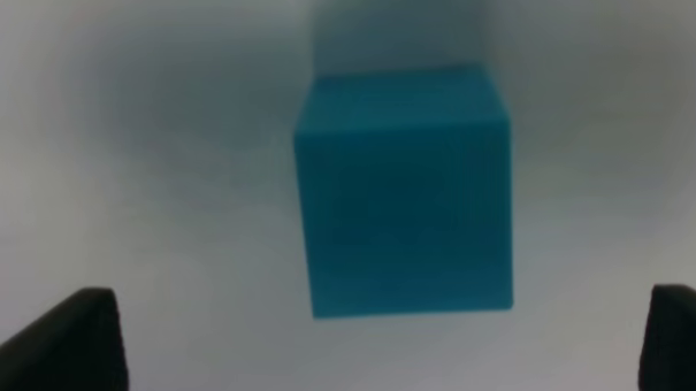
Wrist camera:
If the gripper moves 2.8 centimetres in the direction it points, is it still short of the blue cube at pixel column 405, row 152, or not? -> no
